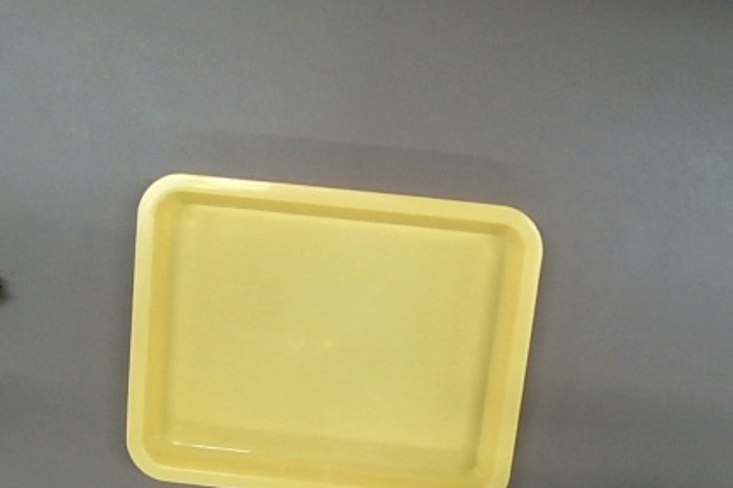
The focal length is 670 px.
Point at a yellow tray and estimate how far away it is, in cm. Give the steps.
Pixel: (329, 345)
Edge pixels: (132, 324), (524, 363)
Span in pixels = sqrt((524 - 132)^2 + (363 - 324)^2) = 394 px
True span: about 33.4 cm
Distance = focal length * true span / span in pixels = 670 * 33.4 / 394 = 56.8 cm
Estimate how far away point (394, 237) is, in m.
0.568
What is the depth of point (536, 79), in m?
0.546
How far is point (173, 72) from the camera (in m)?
0.555
